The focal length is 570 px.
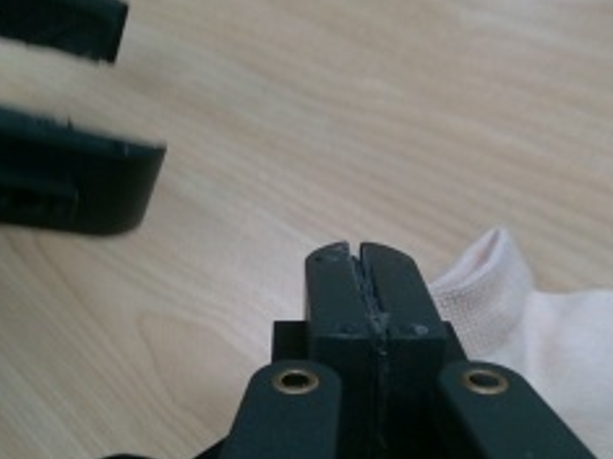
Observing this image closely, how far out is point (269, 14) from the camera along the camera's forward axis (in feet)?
0.884

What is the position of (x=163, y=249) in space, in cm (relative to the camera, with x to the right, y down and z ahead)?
(-4.8, 0.7, 19.1)

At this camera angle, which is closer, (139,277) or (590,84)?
(139,277)

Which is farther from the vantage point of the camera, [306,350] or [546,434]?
[306,350]

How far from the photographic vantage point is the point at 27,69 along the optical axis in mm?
267

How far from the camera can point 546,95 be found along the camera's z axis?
0.701 ft

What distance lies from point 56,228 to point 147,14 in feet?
0.642

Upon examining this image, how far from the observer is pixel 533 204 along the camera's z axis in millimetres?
183

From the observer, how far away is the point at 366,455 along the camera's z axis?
82 millimetres

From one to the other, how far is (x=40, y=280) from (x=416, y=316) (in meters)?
0.150

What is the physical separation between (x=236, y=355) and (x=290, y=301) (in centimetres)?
2.4

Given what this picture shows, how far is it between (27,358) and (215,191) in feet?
0.268

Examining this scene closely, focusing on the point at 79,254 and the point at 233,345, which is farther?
the point at 79,254

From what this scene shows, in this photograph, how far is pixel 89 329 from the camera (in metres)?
0.175

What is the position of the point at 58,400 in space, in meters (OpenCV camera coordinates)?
(-0.072, 0.050, 0.162)

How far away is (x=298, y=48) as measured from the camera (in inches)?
9.84

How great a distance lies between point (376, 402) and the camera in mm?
80

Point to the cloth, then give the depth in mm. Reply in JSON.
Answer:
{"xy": [593, 350], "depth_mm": 150}
